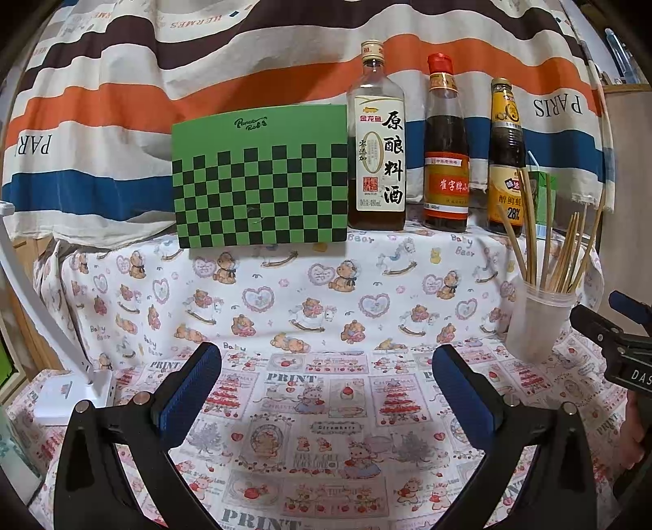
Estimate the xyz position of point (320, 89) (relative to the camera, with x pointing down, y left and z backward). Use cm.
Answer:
(-27.1, 0.7, -30.0)

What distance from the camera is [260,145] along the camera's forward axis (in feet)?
0.651

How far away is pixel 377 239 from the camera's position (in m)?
0.259

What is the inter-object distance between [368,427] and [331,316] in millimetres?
134

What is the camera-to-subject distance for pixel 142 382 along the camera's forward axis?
23.3cm

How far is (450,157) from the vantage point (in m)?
0.256

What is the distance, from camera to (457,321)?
0.298m

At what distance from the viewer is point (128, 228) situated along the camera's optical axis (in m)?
0.263

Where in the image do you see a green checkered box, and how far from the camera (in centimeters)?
(261,179), 21.0 centimeters

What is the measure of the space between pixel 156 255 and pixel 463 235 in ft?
1.213

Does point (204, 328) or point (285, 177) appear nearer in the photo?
point (285, 177)

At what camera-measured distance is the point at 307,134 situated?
19.7 cm

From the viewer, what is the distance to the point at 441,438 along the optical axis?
162 millimetres

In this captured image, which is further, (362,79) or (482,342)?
(482,342)

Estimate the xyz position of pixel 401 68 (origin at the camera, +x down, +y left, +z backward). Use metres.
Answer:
(-0.271, -0.103, -0.240)

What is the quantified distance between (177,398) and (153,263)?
252mm

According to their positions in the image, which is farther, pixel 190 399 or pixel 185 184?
pixel 185 184

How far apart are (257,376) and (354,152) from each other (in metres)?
0.273
